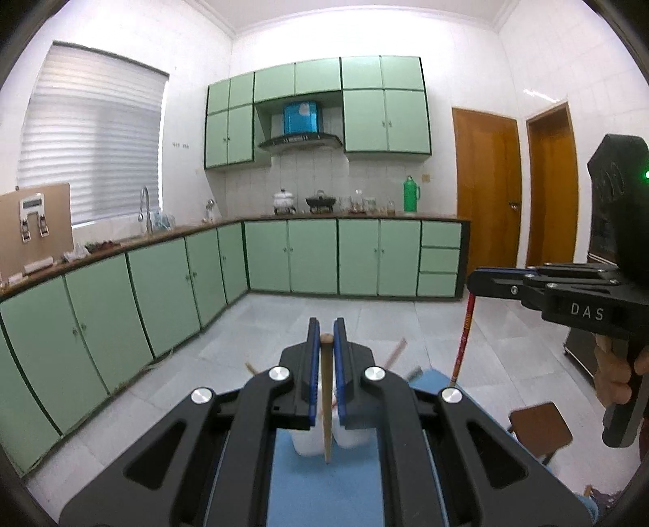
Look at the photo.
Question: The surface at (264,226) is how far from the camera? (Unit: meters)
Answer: 2.332 meters

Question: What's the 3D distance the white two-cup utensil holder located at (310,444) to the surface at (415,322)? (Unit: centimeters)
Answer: 167.9 centimeters

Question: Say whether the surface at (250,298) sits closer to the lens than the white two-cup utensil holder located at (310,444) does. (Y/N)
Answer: N

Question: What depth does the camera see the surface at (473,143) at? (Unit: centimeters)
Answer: 219.0 centimeters

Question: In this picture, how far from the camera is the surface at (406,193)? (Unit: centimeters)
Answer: 206.6 centimeters

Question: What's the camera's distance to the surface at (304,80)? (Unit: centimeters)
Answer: 196.1 centimeters

